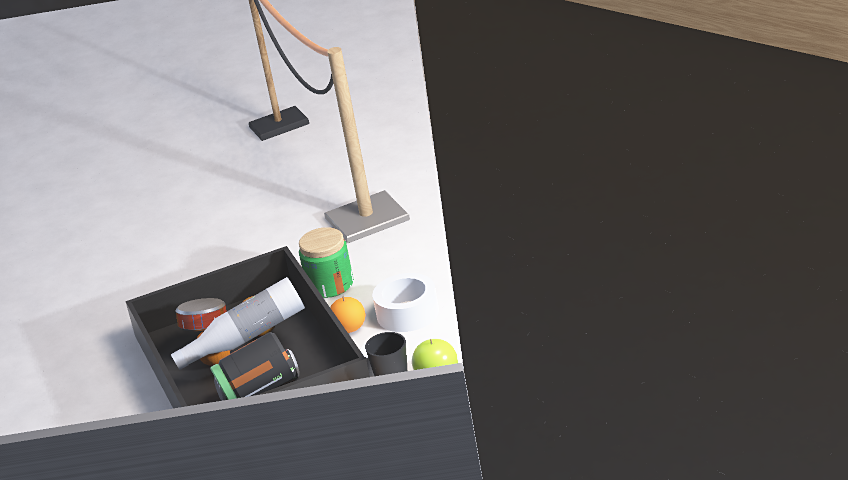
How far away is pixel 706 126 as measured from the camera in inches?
225.52

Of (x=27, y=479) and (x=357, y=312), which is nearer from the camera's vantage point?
(x=27, y=479)

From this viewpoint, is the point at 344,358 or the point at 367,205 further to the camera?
the point at 367,205

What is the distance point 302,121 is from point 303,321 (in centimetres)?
70.1

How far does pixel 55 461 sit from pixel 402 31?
178.4 cm

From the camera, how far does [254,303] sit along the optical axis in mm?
3366

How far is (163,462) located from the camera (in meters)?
2.87

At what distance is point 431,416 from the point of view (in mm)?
2854

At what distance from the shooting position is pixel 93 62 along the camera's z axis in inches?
177.07

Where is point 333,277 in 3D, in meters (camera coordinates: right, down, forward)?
(-0.158, 0.065, 3.539)

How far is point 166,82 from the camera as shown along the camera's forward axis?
4362mm

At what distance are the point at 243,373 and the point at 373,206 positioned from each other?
0.64 meters

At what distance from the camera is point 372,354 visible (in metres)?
3.23

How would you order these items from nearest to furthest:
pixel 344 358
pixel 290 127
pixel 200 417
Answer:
1. pixel 200 417
2. pixel 344 358
3. pixel 290 127

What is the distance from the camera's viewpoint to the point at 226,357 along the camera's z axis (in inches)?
128.28

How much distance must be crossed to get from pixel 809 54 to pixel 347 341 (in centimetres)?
304.0

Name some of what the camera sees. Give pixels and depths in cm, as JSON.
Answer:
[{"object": "jar", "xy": [254, 368], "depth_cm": 323.3}]

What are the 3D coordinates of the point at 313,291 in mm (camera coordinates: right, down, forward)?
(-188, 88, 3453)
